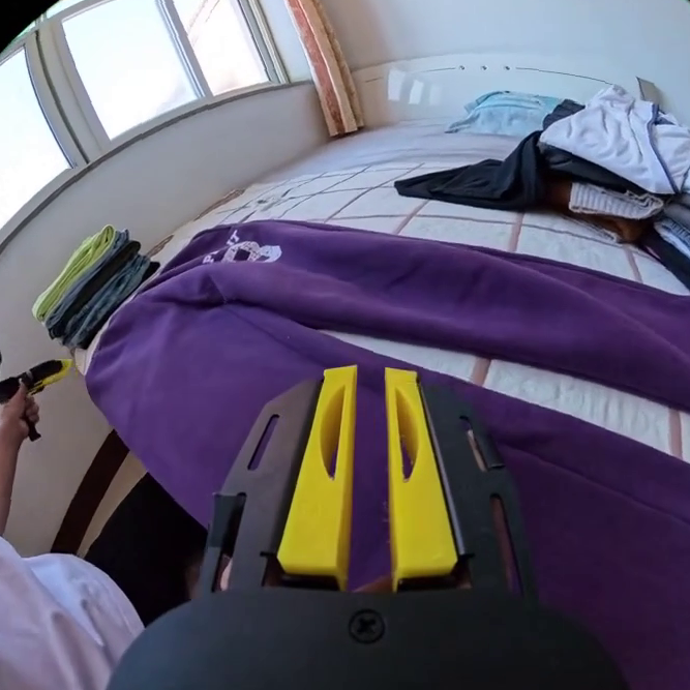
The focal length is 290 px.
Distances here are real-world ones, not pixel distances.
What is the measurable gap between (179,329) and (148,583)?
13.52 inches

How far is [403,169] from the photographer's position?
28.18 inches

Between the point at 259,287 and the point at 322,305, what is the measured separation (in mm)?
95

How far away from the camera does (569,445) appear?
13.4cm

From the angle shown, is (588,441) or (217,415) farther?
(217,415)

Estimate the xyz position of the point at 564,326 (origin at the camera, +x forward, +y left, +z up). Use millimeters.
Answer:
(195, -175, 24)

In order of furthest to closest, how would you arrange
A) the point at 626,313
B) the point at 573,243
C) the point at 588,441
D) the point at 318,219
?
the point at 318,219 → the point at 573,243 → the point at 626,313 → the point at 588,441

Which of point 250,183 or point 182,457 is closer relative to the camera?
point 182,457

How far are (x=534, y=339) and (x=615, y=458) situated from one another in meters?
0.109

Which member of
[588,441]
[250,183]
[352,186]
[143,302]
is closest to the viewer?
[588,441]

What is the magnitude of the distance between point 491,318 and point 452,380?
0.249 feet

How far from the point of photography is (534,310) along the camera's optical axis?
21.6 centimetres

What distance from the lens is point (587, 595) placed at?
79 millimetres

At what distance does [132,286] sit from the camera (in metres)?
0.707

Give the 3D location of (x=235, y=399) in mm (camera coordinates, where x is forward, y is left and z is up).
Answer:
(255, 102, -47)

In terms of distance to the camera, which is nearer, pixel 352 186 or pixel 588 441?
pixel 588 441

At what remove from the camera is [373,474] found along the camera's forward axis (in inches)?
6.74

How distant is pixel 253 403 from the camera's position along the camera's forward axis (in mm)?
244

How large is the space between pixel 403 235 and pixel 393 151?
2.573ft

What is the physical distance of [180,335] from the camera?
1.156ft

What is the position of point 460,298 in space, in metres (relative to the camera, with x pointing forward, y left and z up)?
(0.253, -0.104, 0.046)

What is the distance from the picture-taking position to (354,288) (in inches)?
12.13

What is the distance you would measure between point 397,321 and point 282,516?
0.210 metres
